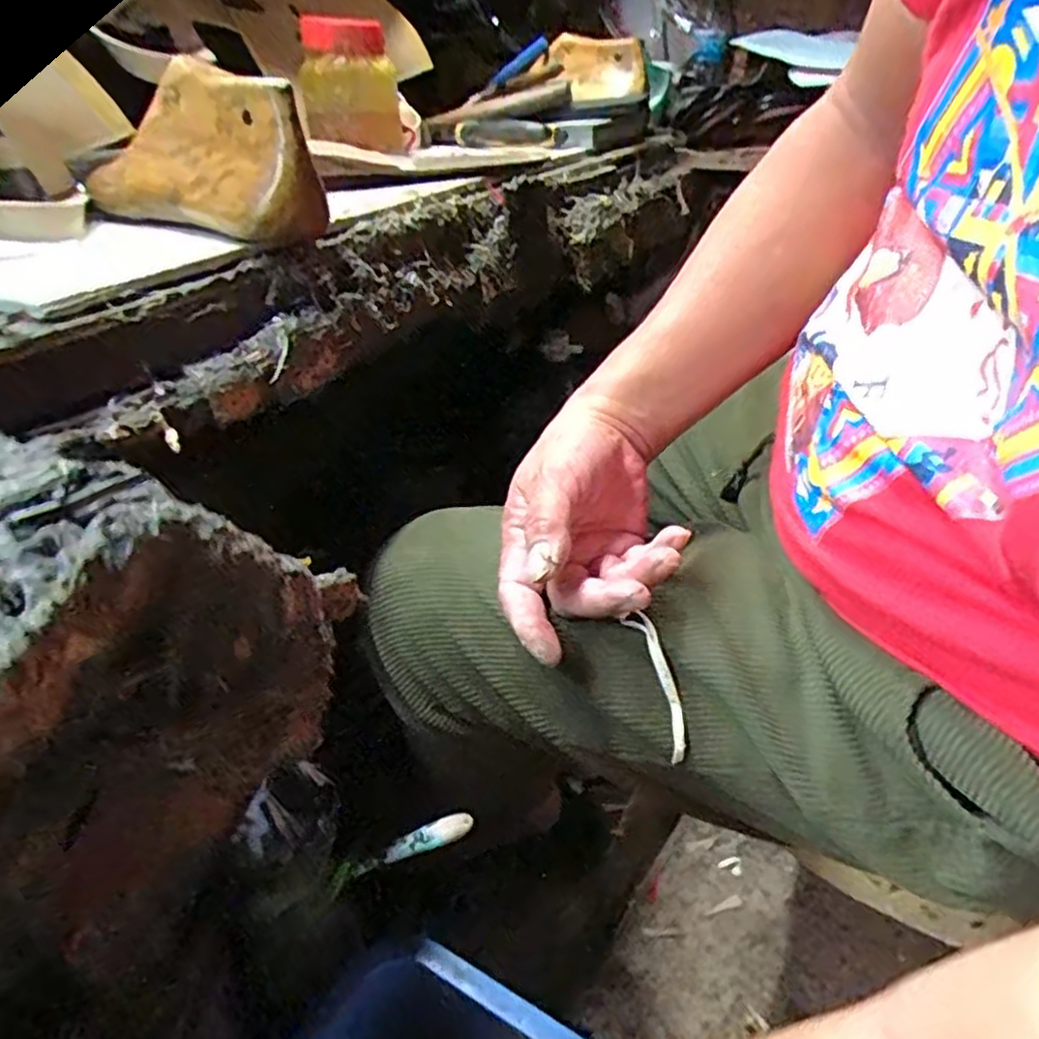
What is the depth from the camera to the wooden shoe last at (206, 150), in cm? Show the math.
Opposite edges: (84, 184), (322, 184)
True size across the line of sight ≈ 13.9 cm
Apparent size = 322 - 84 = 238 px
Focal length ≈ 710 px
Distance from the camera = focal length · true size / apparent size = 710 · 13.9 / 238 = 41.5 cm
